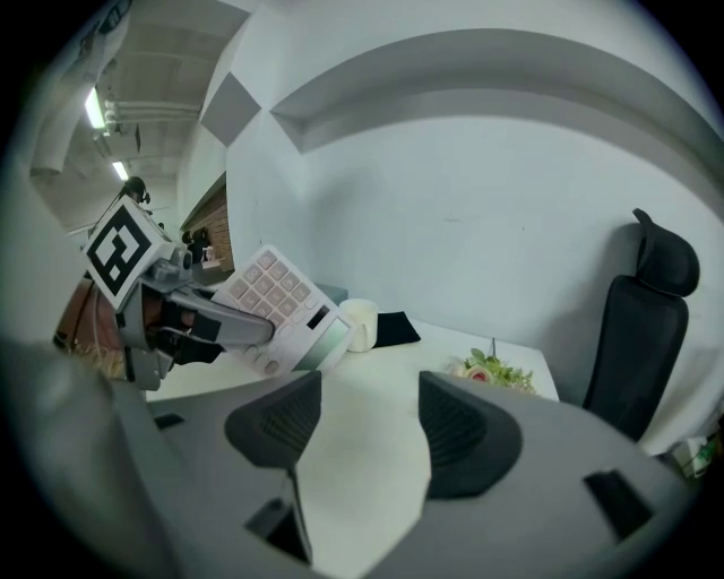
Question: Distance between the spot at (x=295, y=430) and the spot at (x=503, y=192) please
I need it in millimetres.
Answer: around 525 mm

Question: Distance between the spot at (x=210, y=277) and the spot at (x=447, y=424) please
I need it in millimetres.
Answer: around 1467 mm

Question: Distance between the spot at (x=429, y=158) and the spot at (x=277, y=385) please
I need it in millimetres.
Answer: around 531 mm

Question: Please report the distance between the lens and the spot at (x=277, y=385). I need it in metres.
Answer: around 0.069 m

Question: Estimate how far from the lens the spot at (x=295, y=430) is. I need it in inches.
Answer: around 2.5 in

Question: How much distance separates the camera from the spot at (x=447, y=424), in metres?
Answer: around 0.065 m

